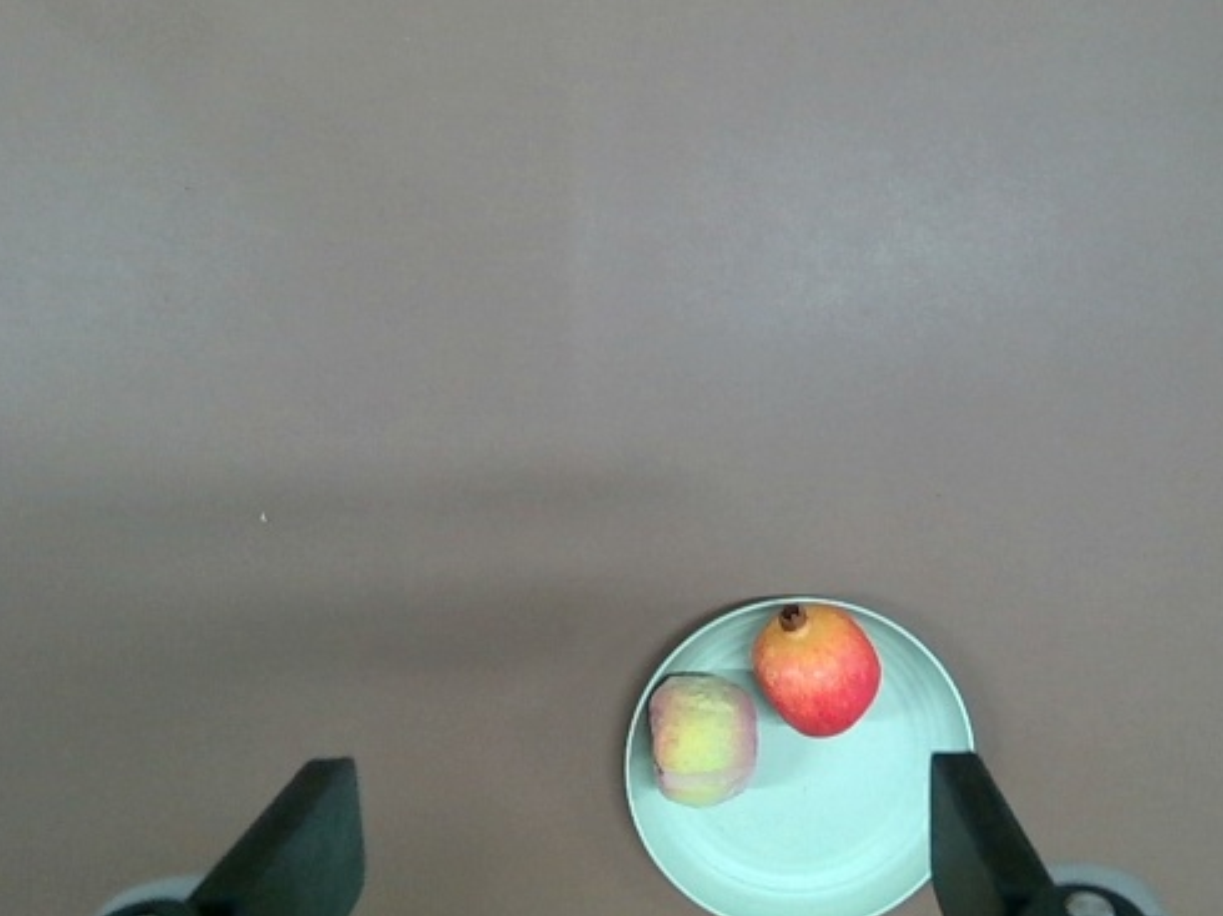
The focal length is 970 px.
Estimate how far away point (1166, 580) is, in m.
0.62
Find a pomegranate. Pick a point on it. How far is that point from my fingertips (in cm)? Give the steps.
Where the fingertips would meet: pixel (646, 772), depth ≈ 16.4 cm
Pomegranate: pixel (819, 670), depth ≈ 55.6 cm
Ahead = object depth − fingertip depth = 55.6 − 16.4 = 39.2 cm
Right of the fingertips ≈ 7.4 cm
Down from the fingertips ≈ 8.4 cm
Total distance = √(ahead² + right² + down²) = √(39.2² + 7.4² + 8.4²) = 40.8 cm
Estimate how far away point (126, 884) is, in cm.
64.6
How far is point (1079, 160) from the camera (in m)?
0.60
